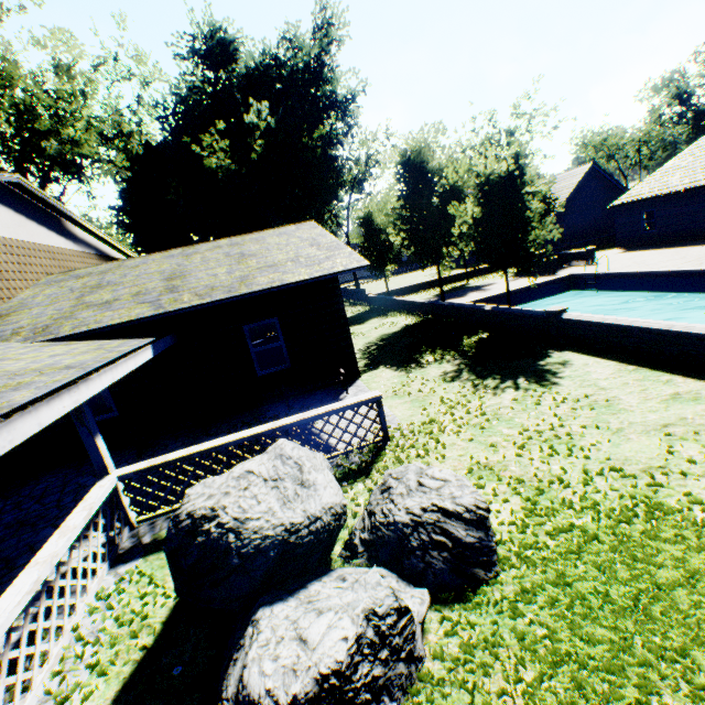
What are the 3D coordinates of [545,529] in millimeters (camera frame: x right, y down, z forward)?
(2314, 2116, 4219)

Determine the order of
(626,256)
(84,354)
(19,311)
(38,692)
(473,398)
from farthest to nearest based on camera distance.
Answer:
(626,256), (19,311), (473,398), (84,354), (38,692)

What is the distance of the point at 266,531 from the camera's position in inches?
146

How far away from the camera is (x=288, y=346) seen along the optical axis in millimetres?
10812

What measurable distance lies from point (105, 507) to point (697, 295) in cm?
2238

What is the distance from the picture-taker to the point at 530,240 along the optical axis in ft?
42.6

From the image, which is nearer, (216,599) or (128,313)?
(216,599)

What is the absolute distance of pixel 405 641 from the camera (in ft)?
10.4

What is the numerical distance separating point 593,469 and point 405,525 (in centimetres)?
305

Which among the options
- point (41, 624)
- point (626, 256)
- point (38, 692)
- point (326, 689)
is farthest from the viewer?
point (626, 256)

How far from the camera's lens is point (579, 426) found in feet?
20.2

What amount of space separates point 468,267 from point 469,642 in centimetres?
4527

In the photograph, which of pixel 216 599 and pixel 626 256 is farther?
pixel 626 256

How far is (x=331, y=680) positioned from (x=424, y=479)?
99.0 inches

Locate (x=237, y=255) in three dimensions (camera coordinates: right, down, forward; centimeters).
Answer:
(-399, -338, 1221)

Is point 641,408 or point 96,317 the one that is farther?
point 96,317

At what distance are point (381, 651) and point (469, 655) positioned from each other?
0.81 m

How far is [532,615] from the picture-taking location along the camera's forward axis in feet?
11.1

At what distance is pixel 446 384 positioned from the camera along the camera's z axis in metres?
9.35

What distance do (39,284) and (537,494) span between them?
53.6ft

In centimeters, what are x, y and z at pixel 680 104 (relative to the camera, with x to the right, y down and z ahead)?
(6874, -5210, 7394)

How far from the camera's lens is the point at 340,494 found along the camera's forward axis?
180 inches

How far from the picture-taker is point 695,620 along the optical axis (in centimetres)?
305
